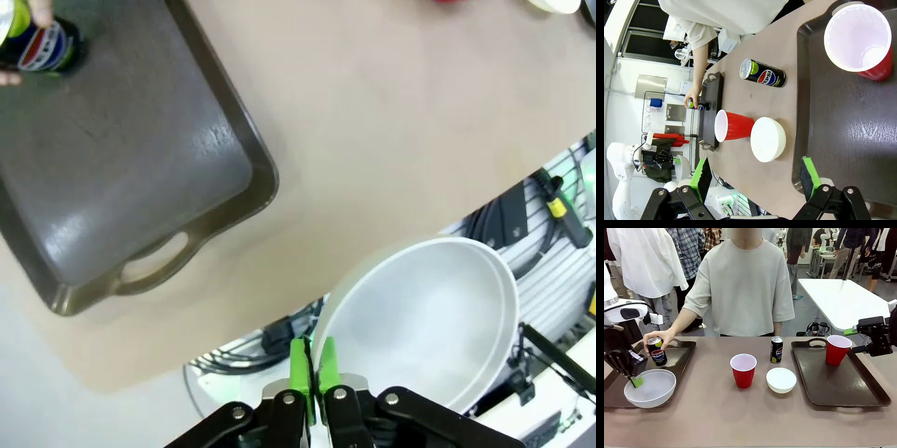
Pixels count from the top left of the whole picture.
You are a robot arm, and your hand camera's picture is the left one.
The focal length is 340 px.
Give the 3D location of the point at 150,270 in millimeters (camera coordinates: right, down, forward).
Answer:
(-138, 38, 313)

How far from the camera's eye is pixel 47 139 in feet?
0.822

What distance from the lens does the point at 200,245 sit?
31.2 centimetres

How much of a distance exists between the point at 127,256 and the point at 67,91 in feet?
0.555

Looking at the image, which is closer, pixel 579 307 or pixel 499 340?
pixel 499 340

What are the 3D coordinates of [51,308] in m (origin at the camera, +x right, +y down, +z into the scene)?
(-0.261, 0.084, 0.298)

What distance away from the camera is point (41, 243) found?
277 mm

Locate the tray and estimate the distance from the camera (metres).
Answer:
(121, 168), 0.272 metres

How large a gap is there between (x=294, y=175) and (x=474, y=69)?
0.249 m

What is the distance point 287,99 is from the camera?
29.3 centimetres

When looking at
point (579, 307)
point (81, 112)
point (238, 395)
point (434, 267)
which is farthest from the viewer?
point (579, 307)

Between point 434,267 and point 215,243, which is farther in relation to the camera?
point 215,243

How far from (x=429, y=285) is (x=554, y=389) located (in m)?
0.898

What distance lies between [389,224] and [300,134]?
0.138m

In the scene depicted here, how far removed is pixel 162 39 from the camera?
24.7 cm

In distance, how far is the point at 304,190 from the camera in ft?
1.063

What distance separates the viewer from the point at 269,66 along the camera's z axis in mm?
280

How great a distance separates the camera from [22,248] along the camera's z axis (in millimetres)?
272
